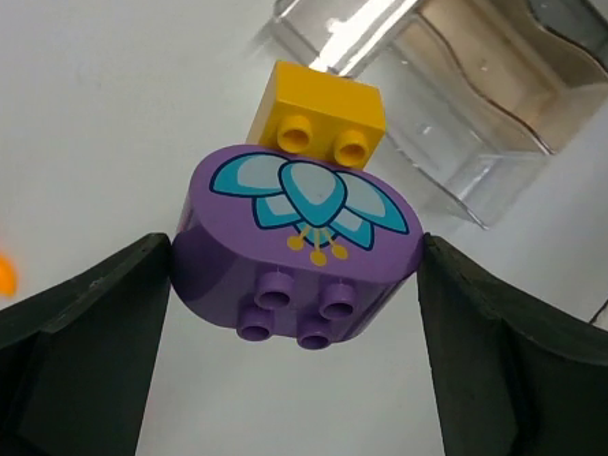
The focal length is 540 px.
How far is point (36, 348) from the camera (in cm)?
7.9
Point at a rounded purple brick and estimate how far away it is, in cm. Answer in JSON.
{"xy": [298, 230], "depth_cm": 13.0}
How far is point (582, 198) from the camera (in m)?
0.491
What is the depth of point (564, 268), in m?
0.491
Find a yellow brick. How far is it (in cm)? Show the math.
Pixel: (321, 112)
Opposite edges: (261, 100), (383, 136)
Apparent size = √((383 - 261)² + (136 - 100)²) = 127 px
Real size ≈ 3.5 cm
Depth = focal length × real size / apparent size = 540 × 3.5 / 127 = 14.9 cm
